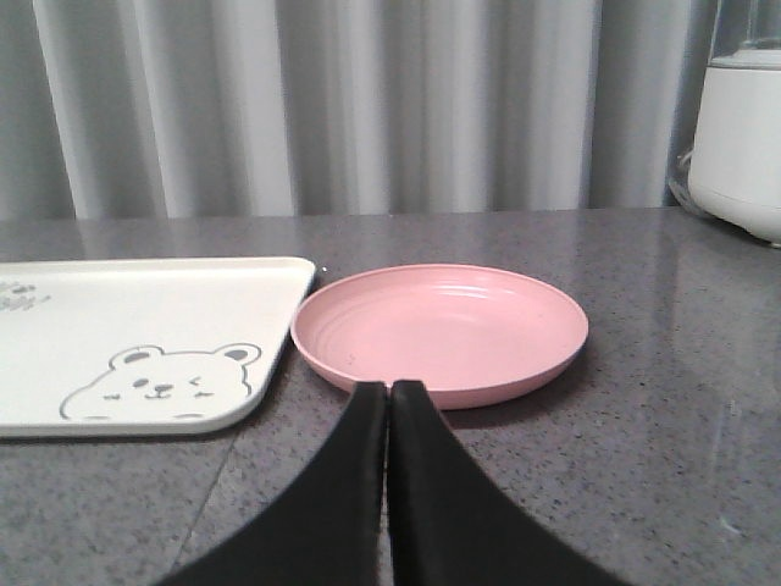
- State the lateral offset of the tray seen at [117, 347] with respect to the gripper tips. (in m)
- Left 0.190 meters.
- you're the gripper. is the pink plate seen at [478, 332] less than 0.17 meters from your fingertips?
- Nope.
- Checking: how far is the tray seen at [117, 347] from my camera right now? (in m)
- ~0.435 meters.
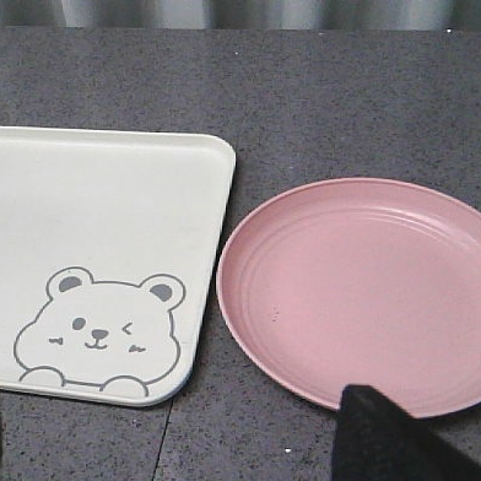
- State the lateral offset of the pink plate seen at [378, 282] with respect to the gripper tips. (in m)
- Right 0.142 meters.
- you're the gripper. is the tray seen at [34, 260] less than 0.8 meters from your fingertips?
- Yep.
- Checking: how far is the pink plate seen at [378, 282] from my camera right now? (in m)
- ~0.416 meters.
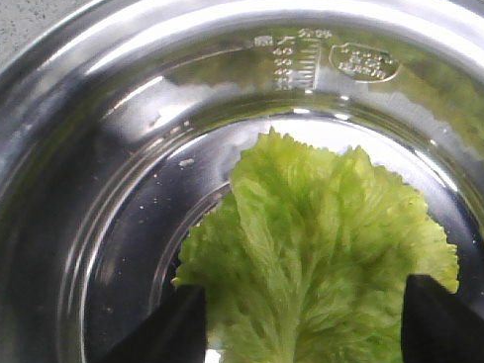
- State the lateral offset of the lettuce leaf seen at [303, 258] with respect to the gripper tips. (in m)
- Right 0.002 meters.
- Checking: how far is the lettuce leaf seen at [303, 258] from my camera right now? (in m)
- ~0.207 meters.
